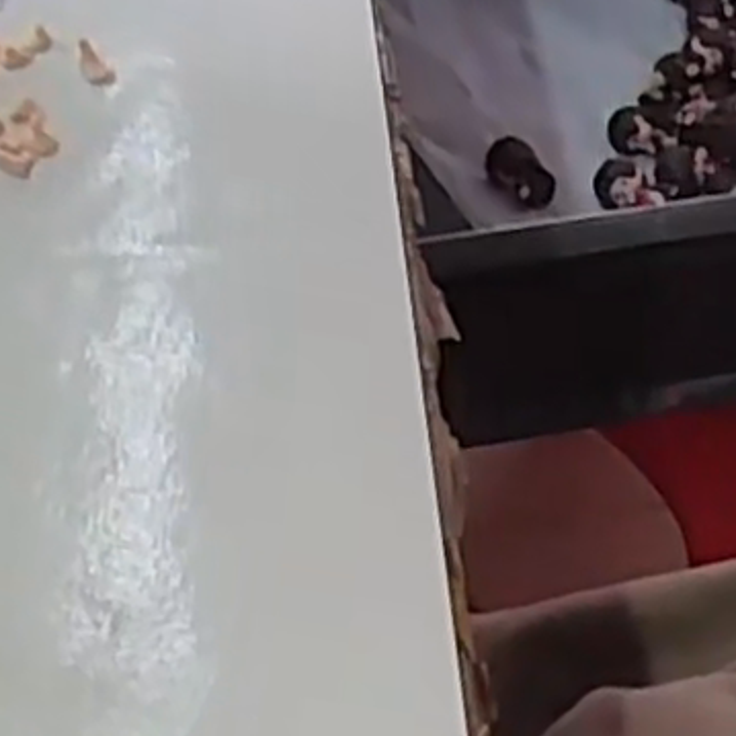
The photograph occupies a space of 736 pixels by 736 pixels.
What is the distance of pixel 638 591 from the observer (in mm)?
394

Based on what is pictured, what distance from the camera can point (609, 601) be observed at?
39.3cm

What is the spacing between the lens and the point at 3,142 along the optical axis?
27.7 centimetres

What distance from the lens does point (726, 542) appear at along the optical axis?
2.205 ft

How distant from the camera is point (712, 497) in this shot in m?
0.676

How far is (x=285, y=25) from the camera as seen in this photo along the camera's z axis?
0.306 m

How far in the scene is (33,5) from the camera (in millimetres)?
309

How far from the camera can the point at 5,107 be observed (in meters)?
0.285
